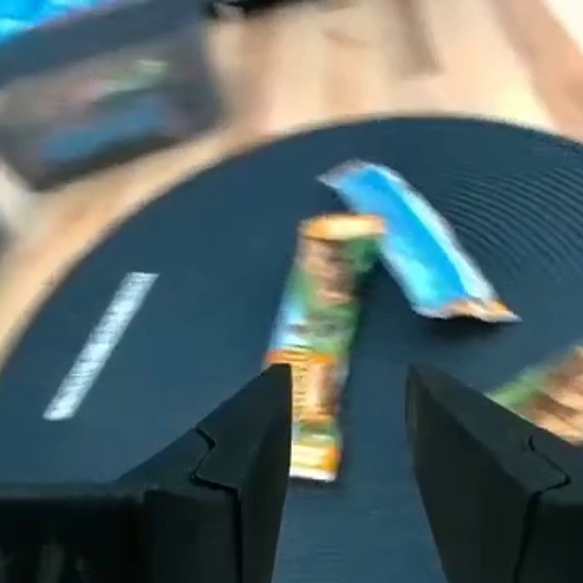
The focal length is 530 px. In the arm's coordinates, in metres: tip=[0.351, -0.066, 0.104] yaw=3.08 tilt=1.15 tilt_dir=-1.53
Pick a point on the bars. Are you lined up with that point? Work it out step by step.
Bars: at (324, 331)
Where the gripper would land, going straight down: (404, 562)
Offset right in the picture ≈ -0.021 m
Offset up in the picture ≈ 0.091 m
Picture right, in the arm's axes = (cos(yaw), sin(yaw)) = (cos(3.08), sin(3.08)) = (-0.998, 0.062)
Picture up, in the arm's axes = (-sin(yaw), cos(yaw)) = (-0.062, -0.998)
Move = offset right * picture right + offset up * picture up = -0.021 * (-0.998, 0.062) + 0.091 * (-0.062, -0.998) = (0.015, -0.092) m
Target = tip + move = (0.351, -0.066) + (0.015, -0.092) = (0.366, -0.158) m
Length of the move = sqrt(0.015^2 + (-0.092)^2) = 0.093 m
Lined up (within 0.02 m)? 0.093 >= 0.02, so no
